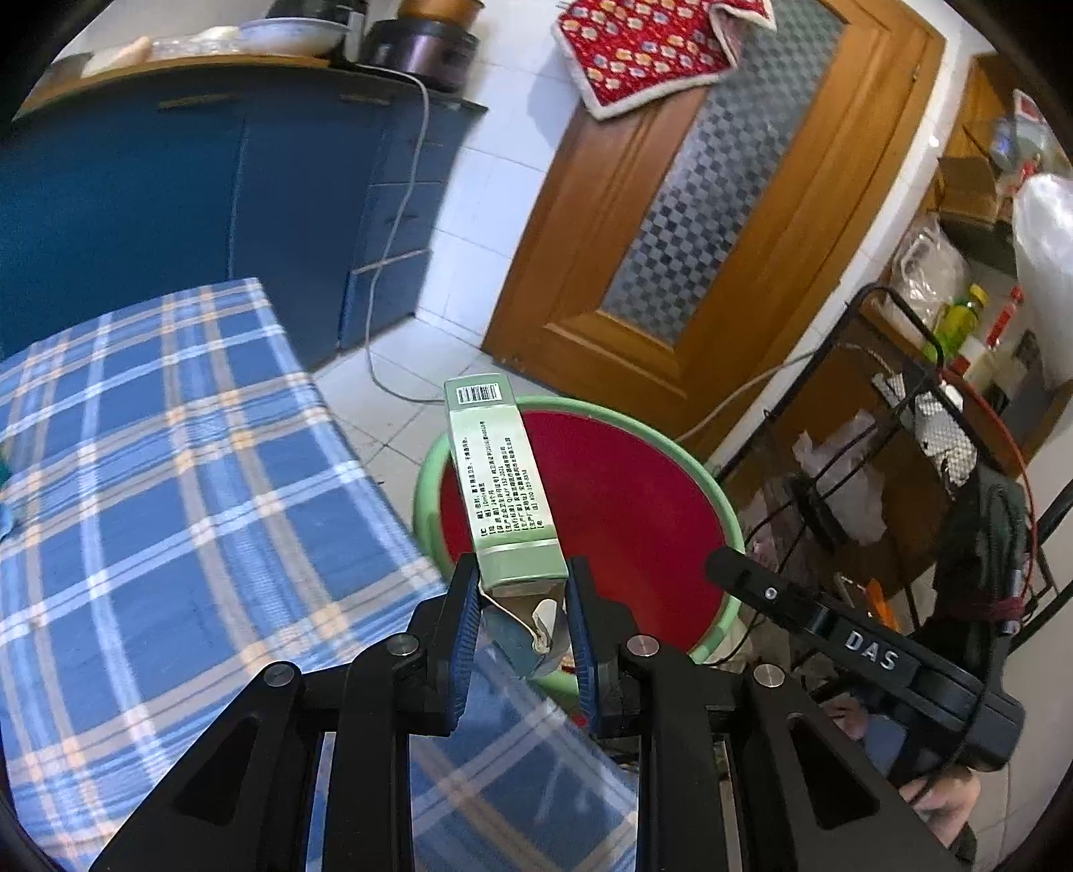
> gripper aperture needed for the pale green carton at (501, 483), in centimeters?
Approx. 2.5 centimeters
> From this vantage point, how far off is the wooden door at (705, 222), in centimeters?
Approx. 91.0 centimeters
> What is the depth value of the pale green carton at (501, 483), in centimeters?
Approx. 12.7 centimeters
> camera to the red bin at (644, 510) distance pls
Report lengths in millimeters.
Approx. 393 millimeters
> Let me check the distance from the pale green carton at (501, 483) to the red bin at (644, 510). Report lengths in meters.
Approx. 0.297 meters
